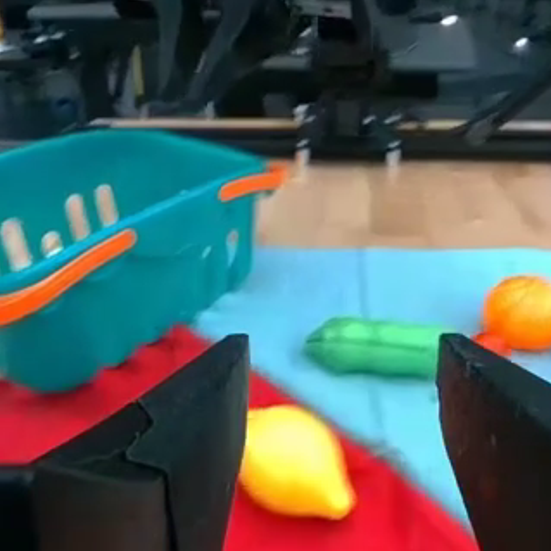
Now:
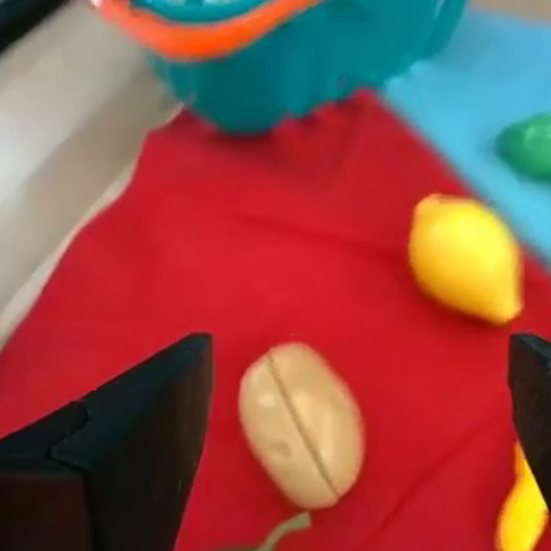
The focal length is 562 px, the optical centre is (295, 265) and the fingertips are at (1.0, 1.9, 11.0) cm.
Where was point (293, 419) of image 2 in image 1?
out of view
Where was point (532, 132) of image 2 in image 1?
[330, 333]
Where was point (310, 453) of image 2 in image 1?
out of view
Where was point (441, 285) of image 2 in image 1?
[274, 493]
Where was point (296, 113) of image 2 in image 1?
[113, 361]
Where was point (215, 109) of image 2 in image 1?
[27, 372]
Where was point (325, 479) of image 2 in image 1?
out of view
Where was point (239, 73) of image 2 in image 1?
[46, 333]
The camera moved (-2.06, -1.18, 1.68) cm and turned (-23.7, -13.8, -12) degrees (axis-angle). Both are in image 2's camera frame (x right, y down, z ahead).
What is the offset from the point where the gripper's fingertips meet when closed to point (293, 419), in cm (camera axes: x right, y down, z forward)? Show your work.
Same point in image 1: out of view, so can't triangulate
Depth by eye ≈ 18.1 cm
Right of the camera = (x - centre x) × depth / focal length = (293 - 295) × 18.1 / 562 = -0.1 cm
Down from the camera = (y - centre y) × depth / focal length = (419 - 265) × 18.1 / 562 = 5.0 cm
From the fingertips = (right, down, depth) - fingertips = (-0.1, 5.0, 18.1) - (1.0, 1.9, 11.0) = (-1.1, 3.1, 7.1) cm
If I closed now, would that point be between the fingertips? no
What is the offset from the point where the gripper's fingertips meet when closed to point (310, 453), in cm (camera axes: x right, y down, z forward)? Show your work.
Same point in image 1: out of view, so can't triangulate
Depth by eye ≈ 17.9 cm
Right of the camera = (x - centre x) × depth / focal length = (310 - 295) × 17.9 / 562 = 0.5 cm
Down from the camera = (y - centre y) × depth / focal length = (453 - 265) × 17.9 / 562 = 6.0 cm
From the fingertips = (right, down, depth) - fingertips = (0.5, 6.0, 17.9) - (1.0, 1.9, 11.0) = (-0.5, 4.1, 6.9) cm
If I closed now, would that point be between the fingertips? no
